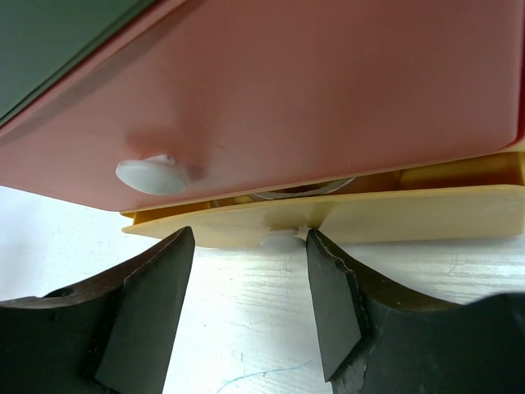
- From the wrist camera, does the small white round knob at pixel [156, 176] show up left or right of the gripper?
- For the small white round knob at pixel [156, 176], it's left.
